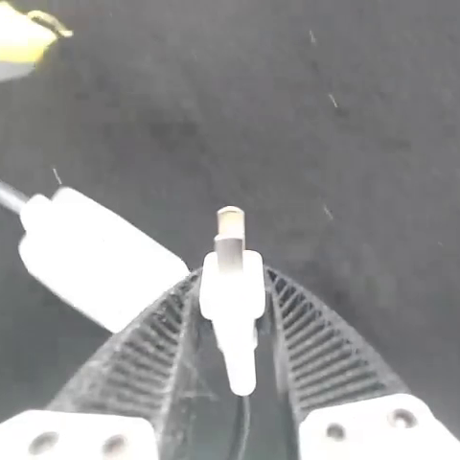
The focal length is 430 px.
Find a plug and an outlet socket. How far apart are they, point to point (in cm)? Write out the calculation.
Plug: pixel (233, 307), depth ≈ 11.6 cm
Outlet socket: pixel (92, 260), depth ≈ 14.4 cm
Offset in the image plane ≈ 5.0 cm
Depth offset = 14.4 - 11.6 = 2.8 cm
Straight-line distance = sqrt(offset in the image plane^2 + depth offset^2) = sqrt(5.0^2 + 2.8^2) = 5.7 cm
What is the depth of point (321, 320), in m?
0.103
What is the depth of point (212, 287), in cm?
11.8
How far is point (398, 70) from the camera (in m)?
0.188
